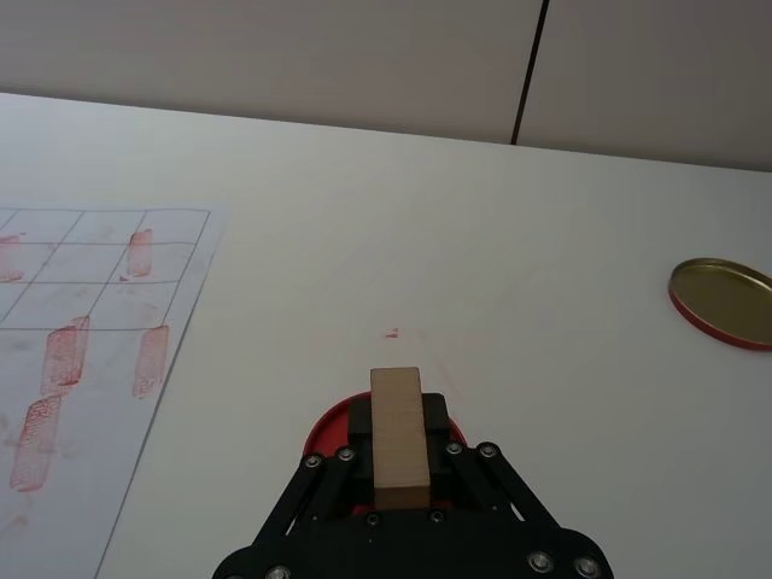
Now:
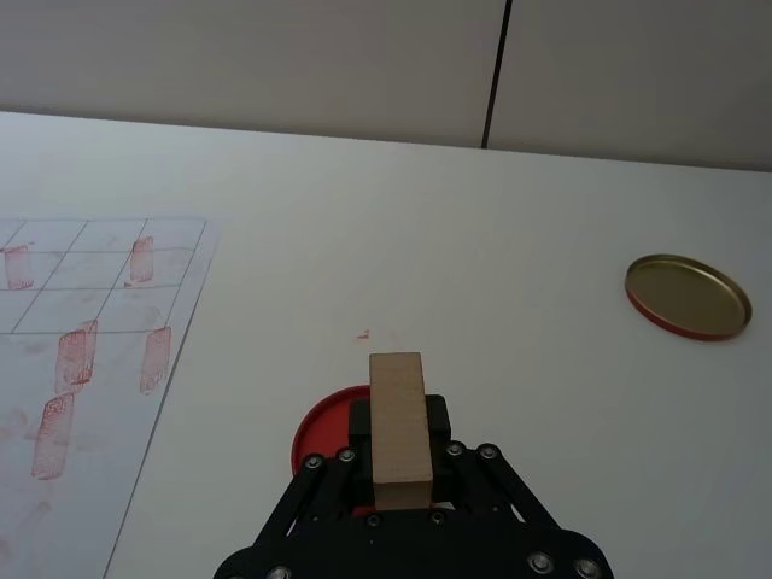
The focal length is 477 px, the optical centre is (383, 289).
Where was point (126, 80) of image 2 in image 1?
[129, 65]
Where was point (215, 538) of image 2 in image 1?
[210, 565]
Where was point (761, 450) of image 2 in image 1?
out of view
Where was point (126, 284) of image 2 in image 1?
[121, 278]
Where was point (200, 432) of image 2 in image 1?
[198, 442]
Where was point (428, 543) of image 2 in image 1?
on the gripper
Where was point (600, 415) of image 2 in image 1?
[642, 431]
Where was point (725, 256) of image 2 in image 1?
out of view
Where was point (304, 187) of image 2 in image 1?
[315, 178]
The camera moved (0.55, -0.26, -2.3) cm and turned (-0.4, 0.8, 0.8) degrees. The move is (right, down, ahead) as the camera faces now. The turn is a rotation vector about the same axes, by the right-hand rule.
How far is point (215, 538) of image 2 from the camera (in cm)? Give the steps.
In image 1: (210, 565)
Lens distortion: small
Corrected for the turn = (210, 565) rotated by (0.4, -0.8, -0.8) degrees = (207, 564)
Disparity in y = 564 - 538 = 26 px
Pixels from centre = 564 - 289 = 275 px
Depth = (focal length × move down - pixels from centre × move ahead) / disparity = (477 × (-0.26) - 275 × (-2.3)) / 26 = (-124.02 - (-632.5)) / 26 = 508.48 / 26 = 19.6 cm
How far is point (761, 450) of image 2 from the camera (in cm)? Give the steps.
In image 1: out of view, so can't triangulate
Depth by eye ≈ 22.4 cm
